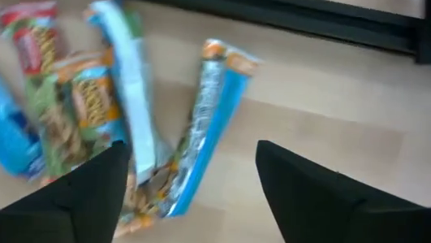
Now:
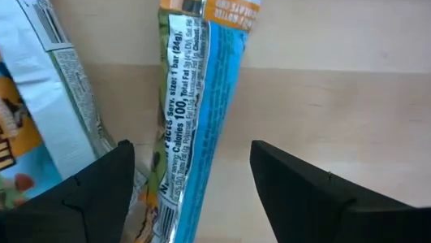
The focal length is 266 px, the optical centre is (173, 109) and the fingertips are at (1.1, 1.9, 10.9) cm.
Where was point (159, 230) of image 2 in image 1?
[176, 182]
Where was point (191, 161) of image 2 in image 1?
[204, 142]
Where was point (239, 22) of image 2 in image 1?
[245, 71]
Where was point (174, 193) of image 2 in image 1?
[190, 160]
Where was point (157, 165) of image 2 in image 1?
[181, 144]
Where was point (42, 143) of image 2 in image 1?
[124, 117]
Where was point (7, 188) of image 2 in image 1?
[97, 138]
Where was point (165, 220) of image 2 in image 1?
[181, 175]
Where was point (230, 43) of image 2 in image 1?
[237, 81]
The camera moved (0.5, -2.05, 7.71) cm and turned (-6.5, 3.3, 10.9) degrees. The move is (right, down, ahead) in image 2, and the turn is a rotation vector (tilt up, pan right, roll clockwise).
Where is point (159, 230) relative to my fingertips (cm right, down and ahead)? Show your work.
In image 1: (176, 182)
Lens distortion: small
Corrected for the turn = (176, 182) rotated by (6.5, -3.3, -10.9) degrees = (171, 150)
Disparity in y = 150 - 230 = -80 px
Pixels from centre = 150 - 109 = 41 px
Depth = (focal length * move down - pixels from centre * move ahead) / disparity = (266 * (-2.05) - 41 * 7.71) / (-80) = (-545.3 - 316.11) / (-80) = -861.41 / (-80) = 10.8 cm
Right of the camera = (x - centre x) * depth / focal length = (159 - 173) * 10.8 / 266 = -0.6 cm
Down from the camera = (y - centre y) * depth / focal length = (230 - 109) * 10.8 / 266 = 4.9 cm
Offset = (right, down, depth) - fingertips = (-0.6, 4.9, 10.8) - (1.1, 1.9, 10.9) = (-1.7, 3.0, -0.1) cm
Would the fingertips close on that exact spot? no
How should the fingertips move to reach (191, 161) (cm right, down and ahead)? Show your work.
In image 1: (204, 142)
Lens distortion: small
Corrected for the turn = (204, 142) rotated by (6.5, -3.3, -10.9) degrees = (191, 107)
Disparity in y = 107 - 161 = -54 px
Pixels from centre = 107 - 109 = -2 px
Depth = (focal length * move down - pixels from centre * move ahead) / disparity = (266 * (-2.05) - (-2) * 7.71) / (-54) = (-545.3 - (-15.42)) / (-54) = -529.88 / (-54) = 9.8 cm
Right of the camera = (x - centre x) * depth / focal length = (191 - 173) * 9.8 / 266 = 0.7 cm
Down from the camera = (y - centre y) * depth / focal length = (161 - 109) * 9.8 / 266 = 1.9 cm
Offset = (right, down, depth) - fingertips = (0.7, 1.9, 9.8) - (1.1, 1.9, 10.9) = (-0.4, 0.0, -1.1) cm
Would the fingertips close on that exact spot? yes
